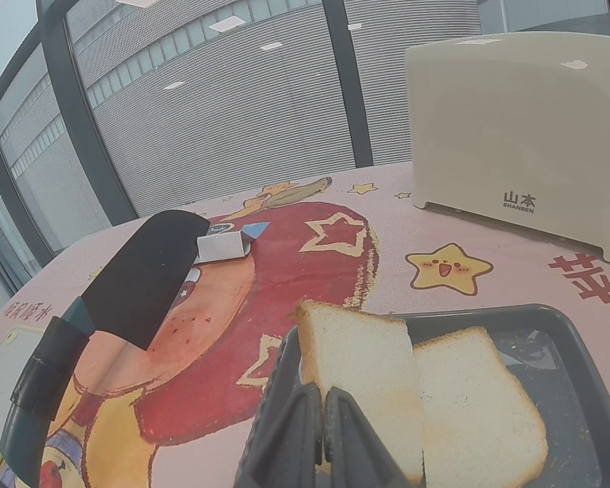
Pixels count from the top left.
A straight line from the surface at [171, 103] to the surface at [416, 97] would be 131.4 cm long.
In the comparison between the surface at [469, 260] and the surface at [171, 103], the closer to the camera is the surface at [469, 260].
Between the surface at [294, 139] and the surface at [416, 97], the object deeper in the scene is the surface at [294, 139].
The surface at [297, 297] sits 19.2 cm from the camera.
The z-distance from the camera to the surface at [184, 251] is 25.3 cm.
In camera coordinates, the surface at [195, 346] has a depth of 17.4 cm.
